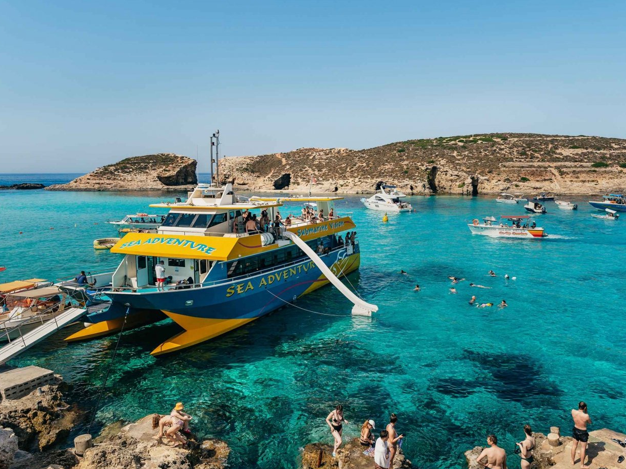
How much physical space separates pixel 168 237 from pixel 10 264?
75.4 ft

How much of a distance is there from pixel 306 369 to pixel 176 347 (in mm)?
5697

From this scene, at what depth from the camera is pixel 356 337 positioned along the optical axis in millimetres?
19883

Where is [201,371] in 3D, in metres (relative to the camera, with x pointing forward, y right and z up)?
(16.55, -4.32, -5.34)

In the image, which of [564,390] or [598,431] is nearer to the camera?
[598,431]

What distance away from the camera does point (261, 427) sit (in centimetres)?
1290

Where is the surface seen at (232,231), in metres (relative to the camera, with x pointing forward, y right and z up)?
(21.05, -3.98, 0.13)

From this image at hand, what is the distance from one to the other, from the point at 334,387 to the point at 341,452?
416 centimetres

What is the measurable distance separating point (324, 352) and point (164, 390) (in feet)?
21.5

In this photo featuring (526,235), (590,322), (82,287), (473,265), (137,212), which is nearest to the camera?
(82,287)

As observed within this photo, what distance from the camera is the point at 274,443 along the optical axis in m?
12.1

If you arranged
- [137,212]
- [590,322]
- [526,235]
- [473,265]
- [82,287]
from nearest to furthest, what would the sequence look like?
[82,287], [590,322], [473,265], [526,235], [137,212]

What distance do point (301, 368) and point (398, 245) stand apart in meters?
28.9

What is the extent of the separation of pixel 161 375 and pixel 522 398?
517 inches

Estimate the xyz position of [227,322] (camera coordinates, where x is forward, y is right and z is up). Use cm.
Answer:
(1971, -393, -410)

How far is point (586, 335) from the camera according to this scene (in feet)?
65.0

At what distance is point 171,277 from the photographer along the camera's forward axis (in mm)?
19403

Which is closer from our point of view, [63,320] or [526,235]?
[63,320]

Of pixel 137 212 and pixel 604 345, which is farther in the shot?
pixel 137 212

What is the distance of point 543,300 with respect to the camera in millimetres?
25209

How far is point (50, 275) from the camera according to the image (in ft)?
99.0

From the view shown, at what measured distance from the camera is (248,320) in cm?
2092

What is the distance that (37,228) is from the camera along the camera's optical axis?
54348 millimetres
